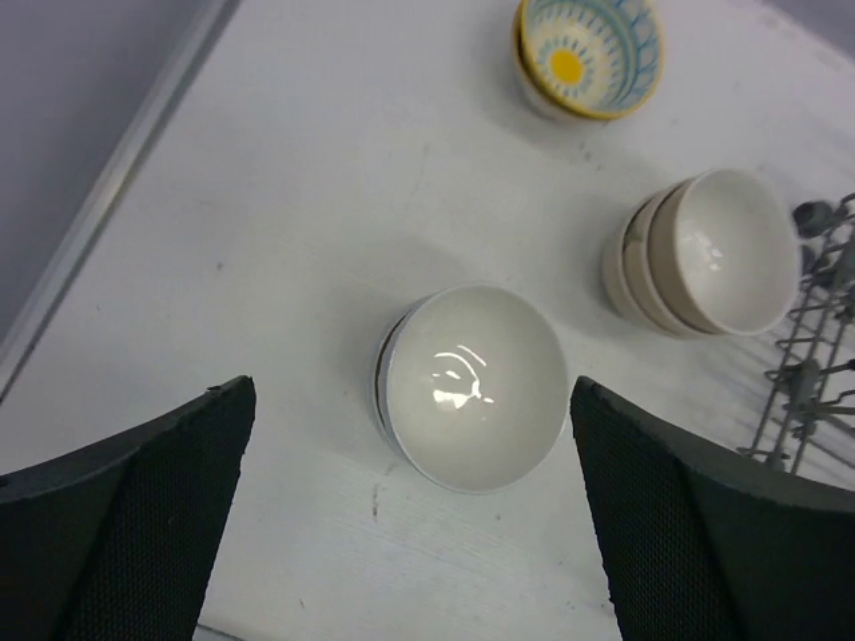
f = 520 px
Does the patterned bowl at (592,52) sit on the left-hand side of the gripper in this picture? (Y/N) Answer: N.
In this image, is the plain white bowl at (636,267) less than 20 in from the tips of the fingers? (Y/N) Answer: Y.
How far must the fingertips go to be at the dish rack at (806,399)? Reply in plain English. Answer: Approximately 15 in.
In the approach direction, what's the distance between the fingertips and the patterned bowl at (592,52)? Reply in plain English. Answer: About 15 in.
